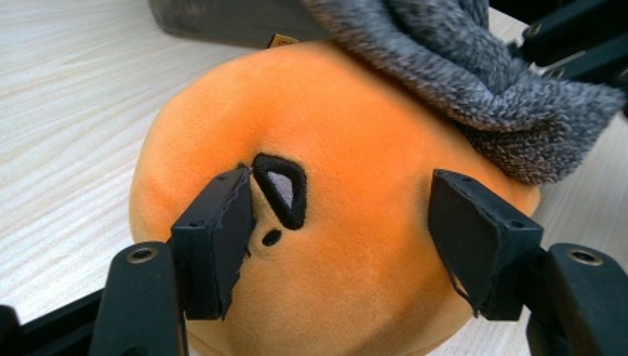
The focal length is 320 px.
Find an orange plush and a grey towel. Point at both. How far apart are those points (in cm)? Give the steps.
Orange plush: pixel (342, 292), depth ≈ 9.5 cm
Grey towel: pixel (532, 119), depth ≈ 11.2 cm
Offset across the image ≈ 8.7 cm
Depth offset = 11.2 - 9.5 = 1.7 cm
Total distance = √(offset across the image² + depth offset²) = √(8.7² + 1.7²) = 8.9 cm
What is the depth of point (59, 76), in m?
0.21
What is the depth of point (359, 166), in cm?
9.9
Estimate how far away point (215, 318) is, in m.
0.07
